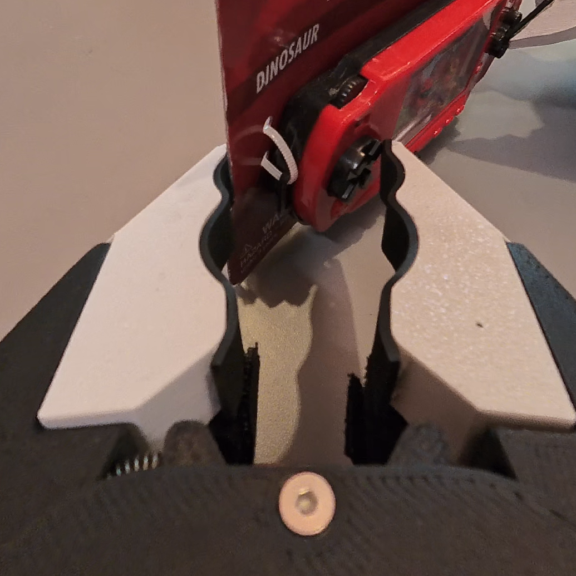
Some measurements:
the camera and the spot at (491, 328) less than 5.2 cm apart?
No
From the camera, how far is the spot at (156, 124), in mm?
203 mm
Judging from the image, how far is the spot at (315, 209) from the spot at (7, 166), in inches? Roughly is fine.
5 in
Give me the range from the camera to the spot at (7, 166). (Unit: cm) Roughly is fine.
18 cm
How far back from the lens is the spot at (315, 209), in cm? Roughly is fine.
14 cm
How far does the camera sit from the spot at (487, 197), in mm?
224 mm
